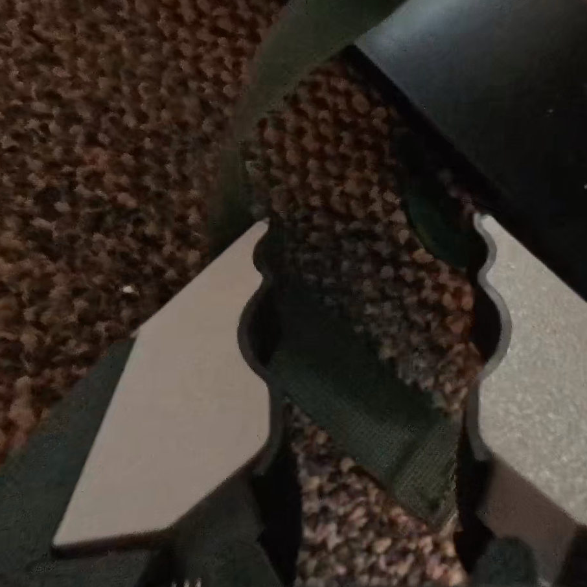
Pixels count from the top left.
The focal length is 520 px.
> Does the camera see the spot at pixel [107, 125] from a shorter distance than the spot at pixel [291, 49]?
no
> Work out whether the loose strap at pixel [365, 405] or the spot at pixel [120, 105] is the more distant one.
spot at pixel [120, 105]
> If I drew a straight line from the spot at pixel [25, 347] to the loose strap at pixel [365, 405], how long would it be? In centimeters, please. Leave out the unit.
9.1
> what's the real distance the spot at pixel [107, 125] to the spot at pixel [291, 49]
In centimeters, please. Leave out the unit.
6.5
